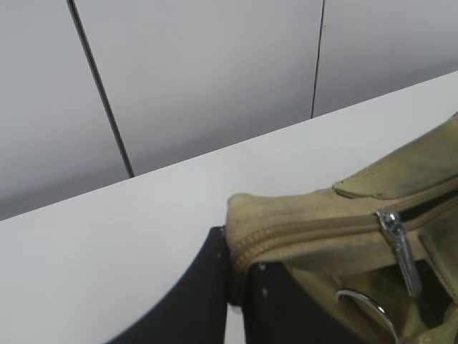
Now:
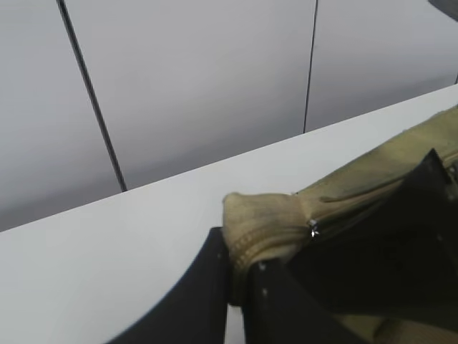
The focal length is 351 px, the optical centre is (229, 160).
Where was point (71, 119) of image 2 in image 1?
[79, 107]
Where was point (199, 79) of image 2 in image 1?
[205, 66]
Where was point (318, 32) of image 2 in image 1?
[326, 17]
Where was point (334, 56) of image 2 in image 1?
[342, 41]
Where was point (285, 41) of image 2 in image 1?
[291, 27]
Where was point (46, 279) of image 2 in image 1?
[58, 265]
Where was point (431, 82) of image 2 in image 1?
[440, 67]
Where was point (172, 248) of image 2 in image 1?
[179, 234]
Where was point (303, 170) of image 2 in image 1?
[310, 158]
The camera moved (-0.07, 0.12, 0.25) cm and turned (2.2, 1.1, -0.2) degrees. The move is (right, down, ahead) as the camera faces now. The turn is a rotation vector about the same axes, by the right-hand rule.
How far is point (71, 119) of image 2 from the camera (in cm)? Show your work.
Match in image 1: (79, 107)
Lens distortion: small
Without the rotation = (79, 107) rotated by (-2.2, -1.1, 0.2) degrees = (72, 120)
Shift in x = 72 − 71 = 1 px, too small to triangulate
Estimated depth ≈ 47.5 cm
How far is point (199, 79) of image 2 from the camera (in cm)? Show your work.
Match in image 1: (205, 66)
Lens distortion: small
Without the rotation = (205, 66) rotated by (-2.2, -1.1, 0.2) degrees = (199, 80)
Shift in y = 80 − 79 = 1 px, too small to triangulate
Estimated depth ≈ 51.9 cm
